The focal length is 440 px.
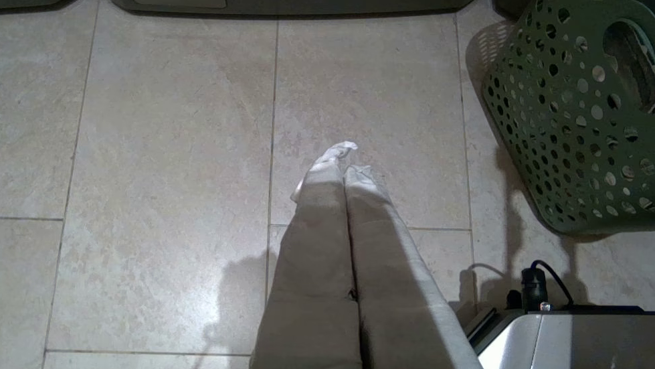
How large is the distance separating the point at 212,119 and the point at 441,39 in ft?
1.440

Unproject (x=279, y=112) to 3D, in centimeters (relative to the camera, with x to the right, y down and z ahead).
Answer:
(-8.4, -12.3, 74.5)

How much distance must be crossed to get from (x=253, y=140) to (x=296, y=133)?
0.074m

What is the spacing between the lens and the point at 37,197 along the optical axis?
0.659 metres

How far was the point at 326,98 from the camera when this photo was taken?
2.492 ft

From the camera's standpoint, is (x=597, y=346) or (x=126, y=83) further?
(x=126, y=83)

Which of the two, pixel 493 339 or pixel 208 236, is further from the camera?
pixel 208 236

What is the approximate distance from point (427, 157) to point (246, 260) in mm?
345

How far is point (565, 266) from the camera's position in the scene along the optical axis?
2.343ft

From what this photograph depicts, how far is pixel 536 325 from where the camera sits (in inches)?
17.80

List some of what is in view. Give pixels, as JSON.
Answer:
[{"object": "basket", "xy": [583, 118]}]

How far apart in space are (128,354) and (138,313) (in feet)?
0.199

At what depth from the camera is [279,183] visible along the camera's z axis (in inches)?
27.99

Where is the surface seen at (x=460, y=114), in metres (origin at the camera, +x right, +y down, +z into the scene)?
(0.229, -0.121, 0.773)

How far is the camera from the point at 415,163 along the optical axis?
2.433 ft

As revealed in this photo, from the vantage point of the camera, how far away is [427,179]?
73.5cm

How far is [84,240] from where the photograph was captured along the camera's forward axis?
0.651 metres
